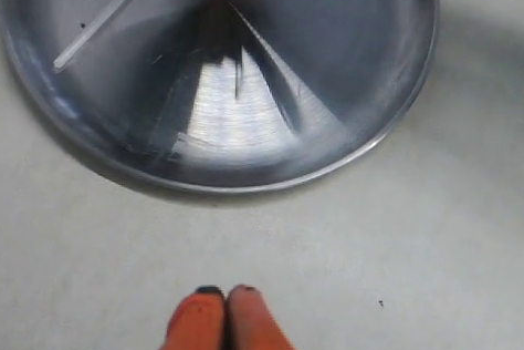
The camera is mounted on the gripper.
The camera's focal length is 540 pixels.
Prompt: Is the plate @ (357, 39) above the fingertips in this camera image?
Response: yes

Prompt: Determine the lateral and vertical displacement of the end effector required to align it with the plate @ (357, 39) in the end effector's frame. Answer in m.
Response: 0.080 m right and 0.035 m up

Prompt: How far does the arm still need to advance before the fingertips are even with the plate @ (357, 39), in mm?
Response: 240 mm

